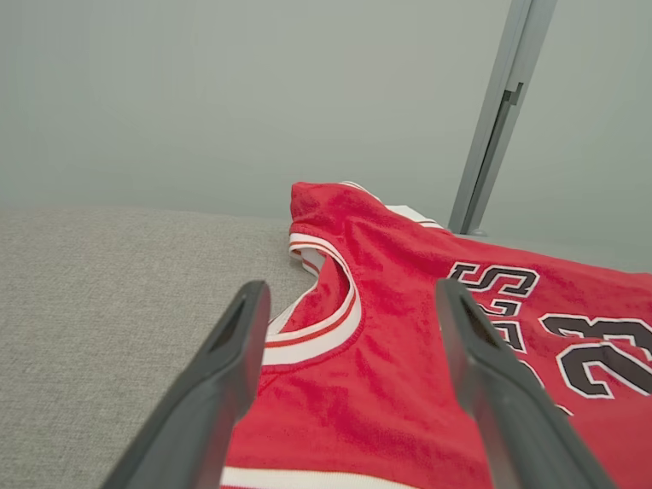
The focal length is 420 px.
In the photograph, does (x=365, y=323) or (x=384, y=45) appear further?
(x=384, y=45)

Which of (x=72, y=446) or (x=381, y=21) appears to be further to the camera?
(x=381, y=21)

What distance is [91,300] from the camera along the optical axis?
0.936 ft

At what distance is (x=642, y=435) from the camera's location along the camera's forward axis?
183 mm

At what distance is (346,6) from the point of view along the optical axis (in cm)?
56.5

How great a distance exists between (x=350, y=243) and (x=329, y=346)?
0.106m

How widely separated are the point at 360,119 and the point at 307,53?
4.81 inches

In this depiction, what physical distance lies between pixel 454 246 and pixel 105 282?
10.15 inches

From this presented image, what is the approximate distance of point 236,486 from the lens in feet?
0.594

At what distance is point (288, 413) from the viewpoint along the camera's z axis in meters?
0.213

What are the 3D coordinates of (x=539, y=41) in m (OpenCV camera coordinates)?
(0.325, -0.309, 0.603)

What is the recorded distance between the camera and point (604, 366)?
248 millimetres

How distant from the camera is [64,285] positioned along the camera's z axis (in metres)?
0.298

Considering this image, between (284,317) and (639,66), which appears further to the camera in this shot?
(639,66)

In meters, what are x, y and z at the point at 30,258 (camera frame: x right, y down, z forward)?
(-0.221, 0.010, 0.329)

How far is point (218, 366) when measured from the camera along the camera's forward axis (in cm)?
7.8

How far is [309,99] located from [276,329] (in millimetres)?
453

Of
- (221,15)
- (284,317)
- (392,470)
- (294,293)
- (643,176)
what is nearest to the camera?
(392,470)

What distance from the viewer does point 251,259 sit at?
1.145 feet

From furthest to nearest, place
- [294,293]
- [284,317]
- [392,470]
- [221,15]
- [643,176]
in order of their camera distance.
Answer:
[643,176] > [221,15] > [294,293] > [284,317] > [392,470]

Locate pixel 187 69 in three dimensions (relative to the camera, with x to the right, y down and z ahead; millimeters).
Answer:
(-192, -243, 594)

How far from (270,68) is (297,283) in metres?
0.398

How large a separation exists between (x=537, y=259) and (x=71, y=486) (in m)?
0.320
